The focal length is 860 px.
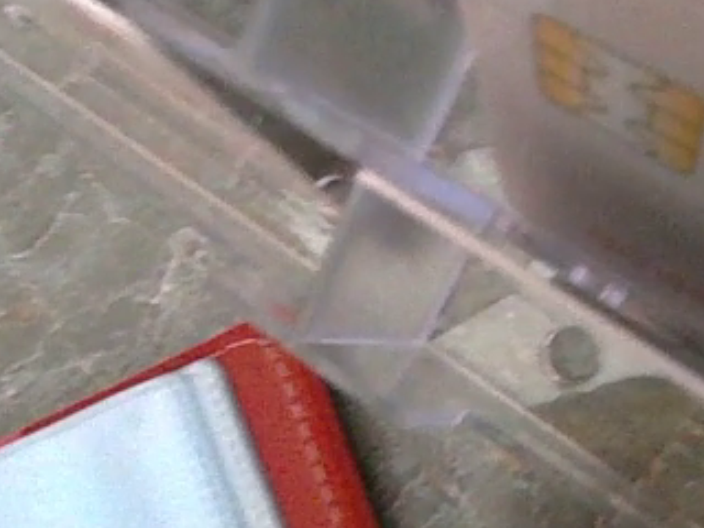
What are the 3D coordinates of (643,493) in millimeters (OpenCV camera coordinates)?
(34, 27, 96)

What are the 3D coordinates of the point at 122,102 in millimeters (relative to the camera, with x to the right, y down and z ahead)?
(-33, -23, 134)

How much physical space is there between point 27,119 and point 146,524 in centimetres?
6.6

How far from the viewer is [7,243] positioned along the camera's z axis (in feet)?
0.493

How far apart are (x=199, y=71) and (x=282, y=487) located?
0.194 ft

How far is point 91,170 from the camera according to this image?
139 mm

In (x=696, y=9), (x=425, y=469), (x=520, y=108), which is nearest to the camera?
(x=696, y=9)

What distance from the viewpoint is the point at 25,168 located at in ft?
0.481

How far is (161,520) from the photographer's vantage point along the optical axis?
0.123 meters

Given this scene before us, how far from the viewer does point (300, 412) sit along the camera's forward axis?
4.54 inches

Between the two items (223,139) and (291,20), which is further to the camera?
(223,139)

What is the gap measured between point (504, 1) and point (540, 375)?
0.062 metres

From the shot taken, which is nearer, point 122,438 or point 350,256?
point 350,256

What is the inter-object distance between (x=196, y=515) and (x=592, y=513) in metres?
0.055

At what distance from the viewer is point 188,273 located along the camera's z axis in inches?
5.14

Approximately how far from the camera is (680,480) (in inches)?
3.70

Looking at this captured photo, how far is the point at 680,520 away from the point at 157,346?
80 mm

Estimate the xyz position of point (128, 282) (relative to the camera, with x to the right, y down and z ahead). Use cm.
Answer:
(-3.3, 0.3, 13.7)

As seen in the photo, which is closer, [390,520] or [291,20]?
[291,20]

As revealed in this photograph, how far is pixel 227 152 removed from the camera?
0.410 feet

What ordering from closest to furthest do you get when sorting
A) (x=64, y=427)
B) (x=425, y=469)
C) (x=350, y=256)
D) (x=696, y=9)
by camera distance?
(x=696, y=9) < (x=350, y=256) < (x=425, y=469) < (x=64, y=427)

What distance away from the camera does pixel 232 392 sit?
0.120m

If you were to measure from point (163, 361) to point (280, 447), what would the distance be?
0.088 ft
